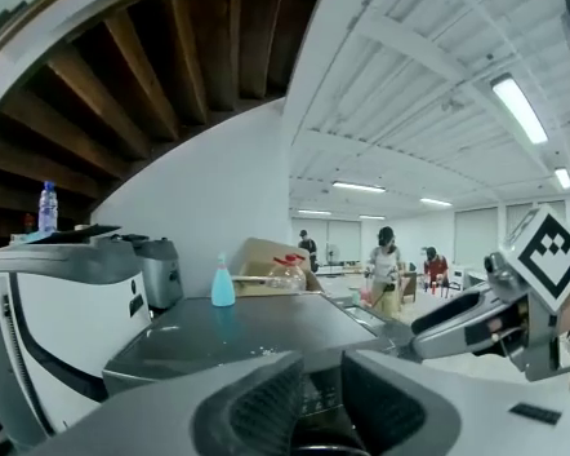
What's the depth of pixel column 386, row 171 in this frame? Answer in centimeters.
354.8 centimeters
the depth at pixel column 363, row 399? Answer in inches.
2.9 inches
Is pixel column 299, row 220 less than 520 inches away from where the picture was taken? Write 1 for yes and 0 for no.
1
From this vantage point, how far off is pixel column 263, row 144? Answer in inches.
71.0 inches
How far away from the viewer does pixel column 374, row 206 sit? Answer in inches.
202.8 inches
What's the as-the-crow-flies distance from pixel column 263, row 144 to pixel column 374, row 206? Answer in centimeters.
431.0 centimeters
